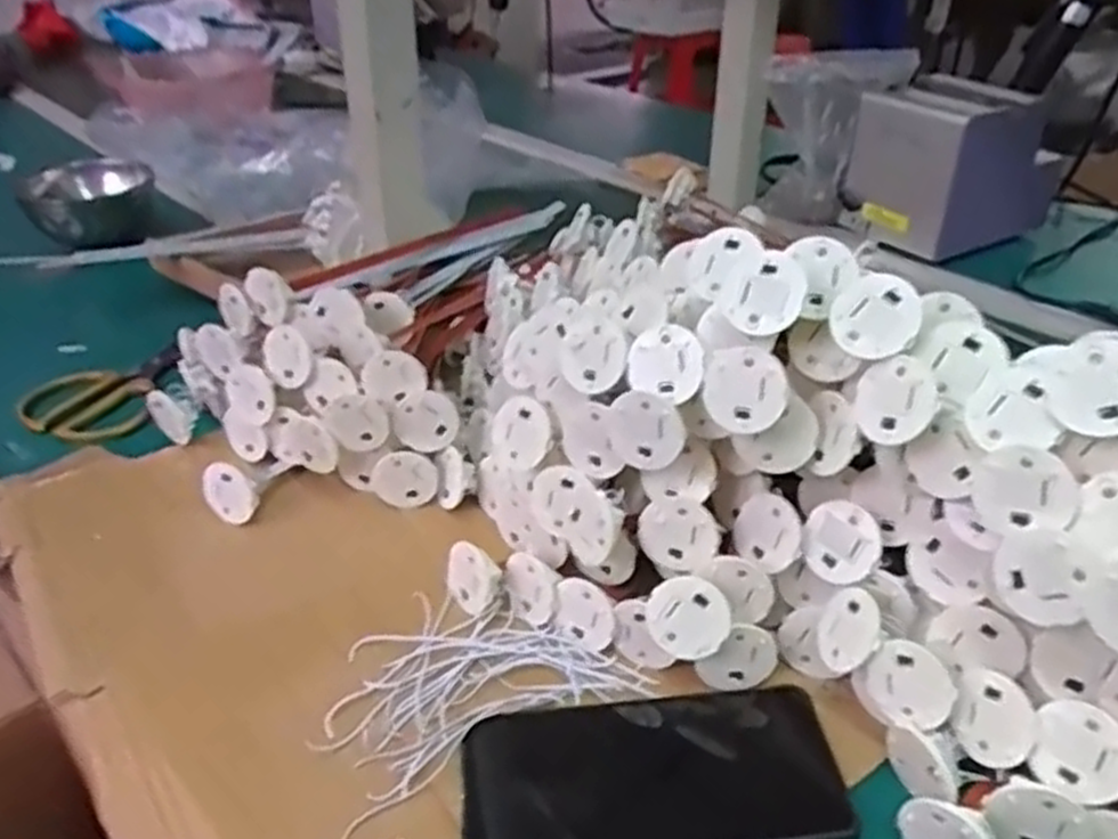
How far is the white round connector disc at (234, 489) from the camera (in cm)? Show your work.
Endpoints: (231, 463), (231, 525)
Real size ~ 3.7 cm
Size in the image = 525 - 463 = 62 px
Focal length ~ 900 px
Distance from the camera = focal length * real size / size in the image = 900 * 3.7 / 62 = 53.7 cm
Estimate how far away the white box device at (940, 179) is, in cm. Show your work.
Endpoints: (847, 167), (1062, 167)
Real size ~ 22.0 cm
Size in the image = 1062 - 847 = 215 px
Distance from the camera = focal length * real size / size in the image = 900 * 22.0 / 215 = 92.1 cm
